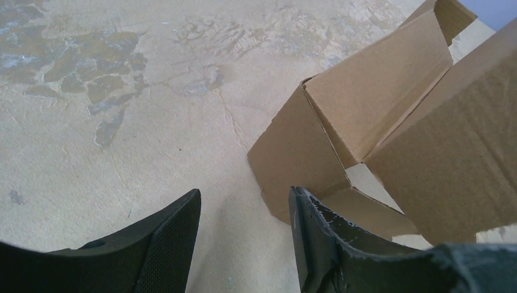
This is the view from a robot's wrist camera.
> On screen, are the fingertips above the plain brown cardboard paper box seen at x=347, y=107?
No.
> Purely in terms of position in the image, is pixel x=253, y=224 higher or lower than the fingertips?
Lower.
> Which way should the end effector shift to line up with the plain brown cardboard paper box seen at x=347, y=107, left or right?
Right.
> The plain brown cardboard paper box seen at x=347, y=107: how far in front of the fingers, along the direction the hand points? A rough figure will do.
3 cm.
